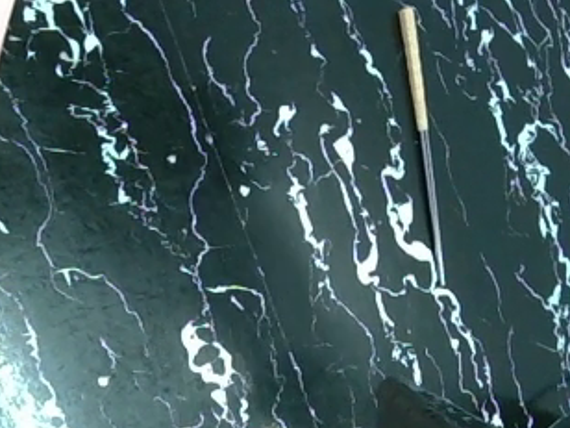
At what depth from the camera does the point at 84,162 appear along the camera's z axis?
369 millimetres

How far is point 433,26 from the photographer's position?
526 mm

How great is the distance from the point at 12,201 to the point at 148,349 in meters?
0.106

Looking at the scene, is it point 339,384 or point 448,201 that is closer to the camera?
point 339,384

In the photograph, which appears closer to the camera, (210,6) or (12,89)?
(12,89)

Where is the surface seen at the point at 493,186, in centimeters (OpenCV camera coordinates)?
(14.6, -1.8, 54.7)

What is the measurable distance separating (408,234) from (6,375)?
27.7 cm

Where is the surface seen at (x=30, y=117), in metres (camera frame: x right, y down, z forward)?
(-0.127, -0.048, 0.354)

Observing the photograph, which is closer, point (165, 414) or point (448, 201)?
point (165, 414)

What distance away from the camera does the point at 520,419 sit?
1.782ft

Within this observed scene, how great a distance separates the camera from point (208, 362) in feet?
1.306

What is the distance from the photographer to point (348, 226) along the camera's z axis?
1.530ft

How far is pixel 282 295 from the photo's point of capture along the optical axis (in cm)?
43.2

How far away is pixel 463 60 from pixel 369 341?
21.3cm

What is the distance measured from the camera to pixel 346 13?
0.482 m

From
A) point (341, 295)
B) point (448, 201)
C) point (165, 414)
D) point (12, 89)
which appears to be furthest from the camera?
point (448, 201)

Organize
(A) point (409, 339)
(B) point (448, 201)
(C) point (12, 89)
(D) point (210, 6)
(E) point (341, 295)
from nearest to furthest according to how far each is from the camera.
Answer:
(C) point (12, 89), (D) point (210, 6), (E) point (341, 295), (A) point (409, 339), (B) point (448, 201)

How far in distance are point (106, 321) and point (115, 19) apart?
6.31 inches

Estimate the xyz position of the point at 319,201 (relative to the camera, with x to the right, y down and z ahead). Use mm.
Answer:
(20, -7, 455)

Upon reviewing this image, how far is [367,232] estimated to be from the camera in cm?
47.4

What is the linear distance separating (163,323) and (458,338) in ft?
0.740

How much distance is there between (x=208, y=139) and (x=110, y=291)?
0.342 feet

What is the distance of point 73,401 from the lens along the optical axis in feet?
1.149
